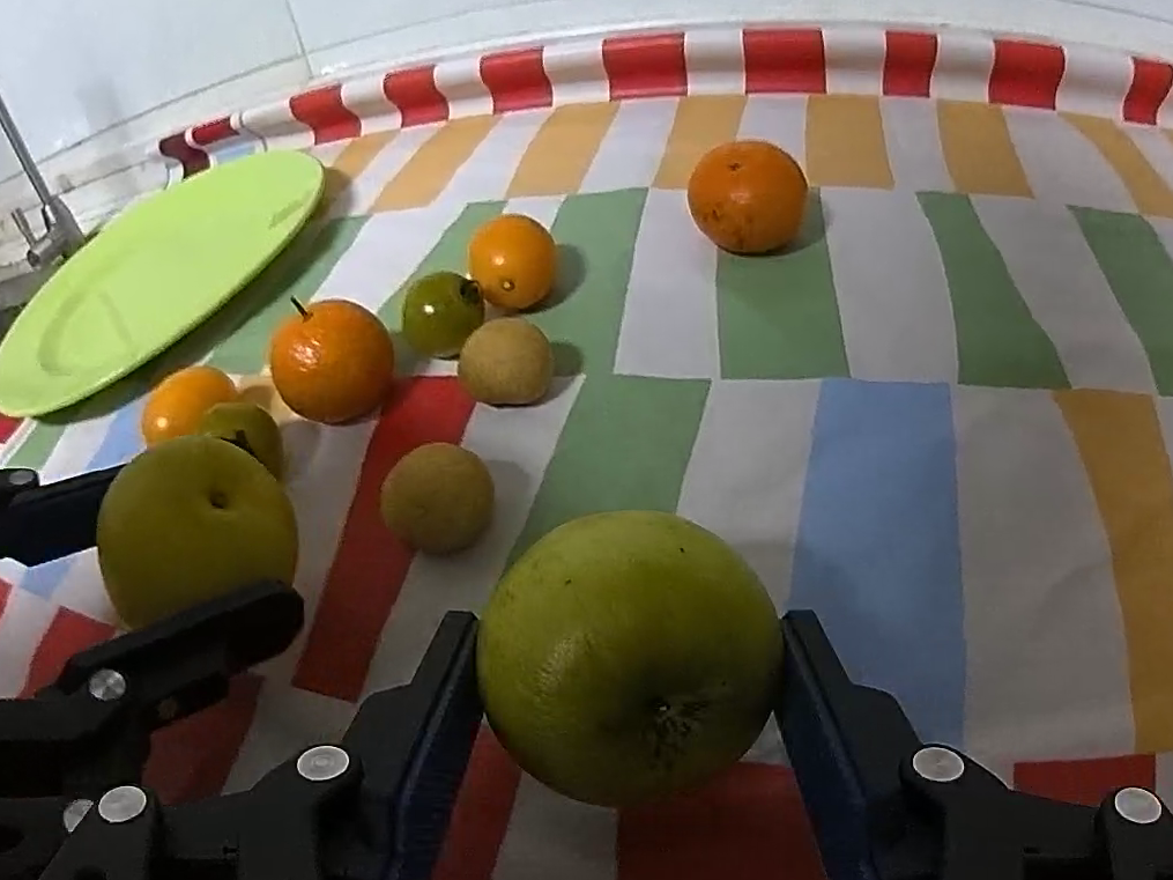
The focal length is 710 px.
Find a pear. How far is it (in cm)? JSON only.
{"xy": [198, 531], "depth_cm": 12.4}
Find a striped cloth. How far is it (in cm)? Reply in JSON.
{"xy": [874, 473], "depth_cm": 17.4}
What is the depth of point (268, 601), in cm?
12.7
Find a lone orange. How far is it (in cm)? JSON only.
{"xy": [747, 196], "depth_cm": 22.6}
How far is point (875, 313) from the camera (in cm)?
21.6
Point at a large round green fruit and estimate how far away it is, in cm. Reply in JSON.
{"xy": [631, 658], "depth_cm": 9.1}
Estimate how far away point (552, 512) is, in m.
0.181
